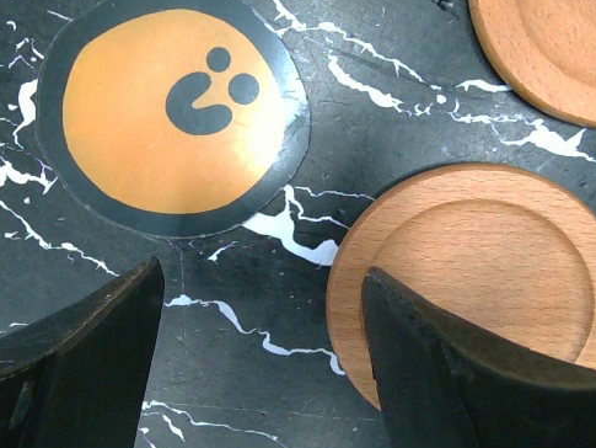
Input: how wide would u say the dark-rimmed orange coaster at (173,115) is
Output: Side to side, the width of the dark-rimmed orange coaster at (173,115) is about 0.087 m.
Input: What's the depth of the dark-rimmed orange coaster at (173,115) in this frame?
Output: From the lens, the dark-rimmed orange coaster at (173,115) is about 0.158 m away.
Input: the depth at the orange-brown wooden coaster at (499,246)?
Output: The camera sees the orange-brown wooden coaster at (499,246) at a depth of 0.146 m.
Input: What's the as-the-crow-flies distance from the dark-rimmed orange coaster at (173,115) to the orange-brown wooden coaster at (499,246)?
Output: The estimated distance from the orange-brown wooden coaster at (499,246) to the dark-rimmed orange coaster at (173,115) is 0.110 m.
